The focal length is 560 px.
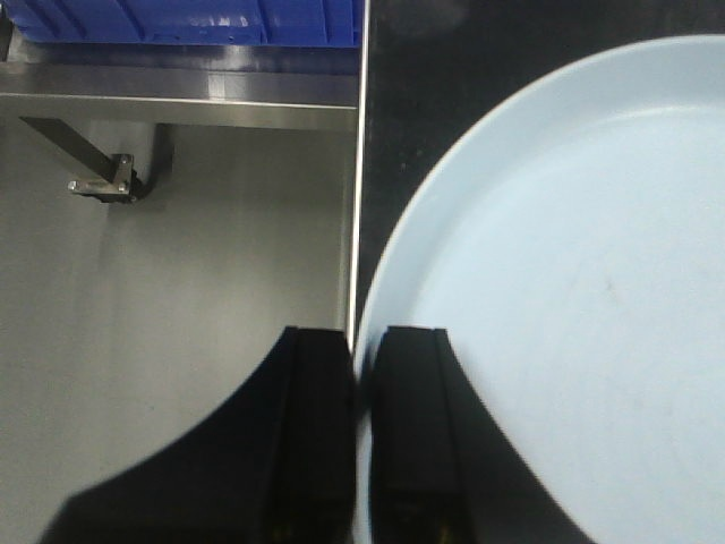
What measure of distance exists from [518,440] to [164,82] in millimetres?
547

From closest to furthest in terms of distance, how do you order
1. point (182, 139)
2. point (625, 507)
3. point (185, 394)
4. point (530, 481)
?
point (530, 481) → point (625, 507) → point (185, 394) → point (182, 139)

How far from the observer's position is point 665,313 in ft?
0.500

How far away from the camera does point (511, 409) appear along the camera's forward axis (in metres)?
0.143

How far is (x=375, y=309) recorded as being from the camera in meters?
0.132

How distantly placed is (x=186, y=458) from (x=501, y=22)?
0.174m

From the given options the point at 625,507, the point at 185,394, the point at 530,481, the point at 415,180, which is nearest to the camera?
the point at 530,481

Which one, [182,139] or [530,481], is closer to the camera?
[530,481]

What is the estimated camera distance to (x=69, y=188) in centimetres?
101.5

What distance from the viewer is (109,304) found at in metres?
1.023

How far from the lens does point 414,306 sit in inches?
5.76

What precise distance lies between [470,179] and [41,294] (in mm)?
1068

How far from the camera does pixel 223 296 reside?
101.6 centimetres

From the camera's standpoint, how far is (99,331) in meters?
1.010

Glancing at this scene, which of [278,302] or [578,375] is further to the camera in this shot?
[278,302]

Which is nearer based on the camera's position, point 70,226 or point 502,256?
point 502,256

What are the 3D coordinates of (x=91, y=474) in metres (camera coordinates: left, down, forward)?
(0.424, 0.378, 0.944)

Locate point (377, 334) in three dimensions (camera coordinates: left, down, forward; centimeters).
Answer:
(-0.8, 2.0, 12.9)

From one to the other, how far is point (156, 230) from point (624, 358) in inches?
39.52

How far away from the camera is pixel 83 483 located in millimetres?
937

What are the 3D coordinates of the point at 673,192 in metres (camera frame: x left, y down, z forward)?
(-0.095, -0.016, 0.161)

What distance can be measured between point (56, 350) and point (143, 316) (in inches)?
6.41
